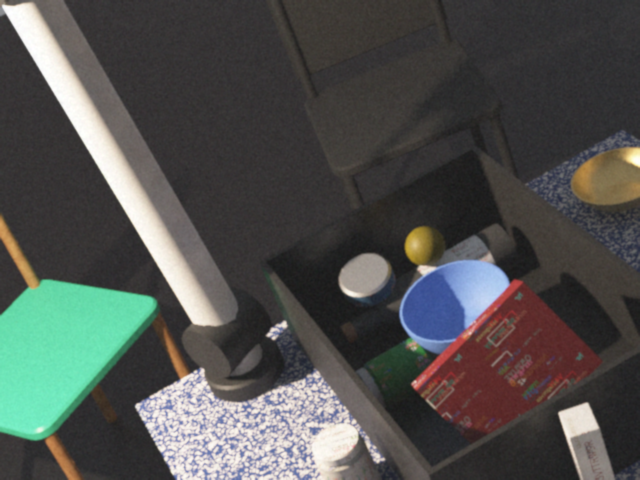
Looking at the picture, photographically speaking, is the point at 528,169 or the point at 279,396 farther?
the point at 528,169

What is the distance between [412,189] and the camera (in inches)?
88.69

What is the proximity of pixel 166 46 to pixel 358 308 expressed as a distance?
324.0cm

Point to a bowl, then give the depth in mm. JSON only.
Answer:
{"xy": [449, 301], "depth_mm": 2133}

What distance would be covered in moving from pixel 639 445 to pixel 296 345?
0.650 m

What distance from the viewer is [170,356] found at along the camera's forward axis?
3232 mm

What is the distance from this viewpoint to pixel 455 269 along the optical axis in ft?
6.958

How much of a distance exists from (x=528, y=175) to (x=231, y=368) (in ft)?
6.220

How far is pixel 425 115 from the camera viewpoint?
3.413 meters

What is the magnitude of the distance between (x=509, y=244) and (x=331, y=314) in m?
0.315

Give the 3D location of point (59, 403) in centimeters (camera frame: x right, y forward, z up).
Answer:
(-55.3, 297.3, -34.7)

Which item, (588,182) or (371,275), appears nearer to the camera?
(371,275)

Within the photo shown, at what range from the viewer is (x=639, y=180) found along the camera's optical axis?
233.0cm

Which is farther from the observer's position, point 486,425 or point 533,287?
point 533,287

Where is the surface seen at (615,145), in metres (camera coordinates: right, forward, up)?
(0.515, 2.441, 0.165)

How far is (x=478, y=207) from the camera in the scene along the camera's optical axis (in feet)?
7.611

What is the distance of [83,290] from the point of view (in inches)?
129.81

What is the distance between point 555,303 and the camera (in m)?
2.156
